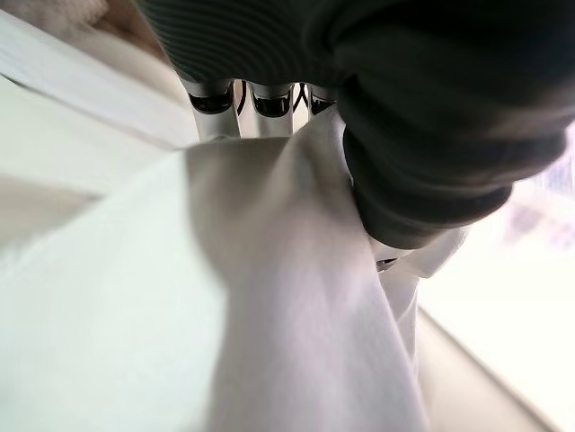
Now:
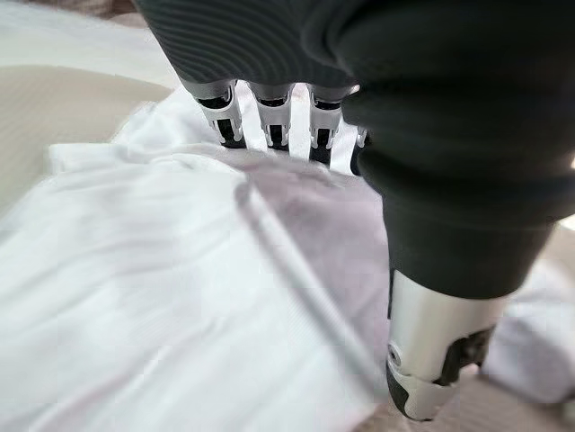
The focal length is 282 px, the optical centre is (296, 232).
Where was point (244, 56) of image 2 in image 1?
on the gripper
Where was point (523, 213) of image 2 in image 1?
on the gripper
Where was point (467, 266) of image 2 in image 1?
on the gripper
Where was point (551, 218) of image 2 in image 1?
on the gripper
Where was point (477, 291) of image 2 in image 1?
on the gripper
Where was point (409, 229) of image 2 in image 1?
on the gripper
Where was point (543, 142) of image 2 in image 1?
on the gripper
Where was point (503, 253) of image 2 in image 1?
on the gripper
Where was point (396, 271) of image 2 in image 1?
on the gripper
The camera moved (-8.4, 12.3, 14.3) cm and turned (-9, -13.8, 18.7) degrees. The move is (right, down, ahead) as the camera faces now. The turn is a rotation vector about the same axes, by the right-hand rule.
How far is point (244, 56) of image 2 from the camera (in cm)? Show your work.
In image 1: it moves with the camera, so can't triangulate
Depth by eye ≈ 7.1 cm
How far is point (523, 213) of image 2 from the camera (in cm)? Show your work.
In image 1: it moves with the camera, so can't triangulate
Depth by eye ≈ 4.7 cm
